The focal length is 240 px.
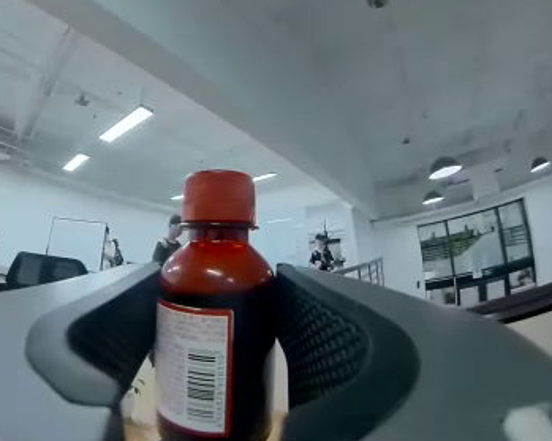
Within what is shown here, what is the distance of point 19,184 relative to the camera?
3537mm

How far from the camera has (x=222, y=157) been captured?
5.424 m

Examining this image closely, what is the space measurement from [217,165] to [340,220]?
127.14 inches

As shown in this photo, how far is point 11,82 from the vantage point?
180.9 centimetres

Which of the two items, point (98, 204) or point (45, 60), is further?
point (98, 204)

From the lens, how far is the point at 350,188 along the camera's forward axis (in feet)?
13.147

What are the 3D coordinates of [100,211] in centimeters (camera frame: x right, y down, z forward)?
(-460.0, -1.2, 534.9)

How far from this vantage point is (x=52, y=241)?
333.8cm

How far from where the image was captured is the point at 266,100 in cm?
176.8

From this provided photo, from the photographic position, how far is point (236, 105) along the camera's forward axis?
1.430 metres

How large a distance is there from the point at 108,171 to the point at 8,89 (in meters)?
3.602

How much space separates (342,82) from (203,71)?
9.299 feet

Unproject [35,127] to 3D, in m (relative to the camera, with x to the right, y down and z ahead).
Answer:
(-4.641, -1.530, 2.925)

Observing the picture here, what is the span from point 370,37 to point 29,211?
7.382 m

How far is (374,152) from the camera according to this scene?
5.505 metres

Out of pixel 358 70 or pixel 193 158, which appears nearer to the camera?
pixel 358 70

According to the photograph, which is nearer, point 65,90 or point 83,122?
point 65,90

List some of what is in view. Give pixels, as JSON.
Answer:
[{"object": "small brown bottle", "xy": [214, 342]}]
